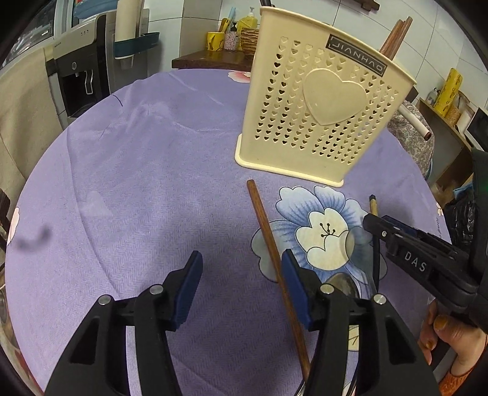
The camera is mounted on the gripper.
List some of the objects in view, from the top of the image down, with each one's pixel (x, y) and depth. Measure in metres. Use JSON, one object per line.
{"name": "cream plastic basket", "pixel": [319, 96], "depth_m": 0.120}
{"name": "black chopstick", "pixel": [373, 204], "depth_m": 0.190}
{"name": "brown wooden chopstick", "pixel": [261, 215], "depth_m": 0.156}

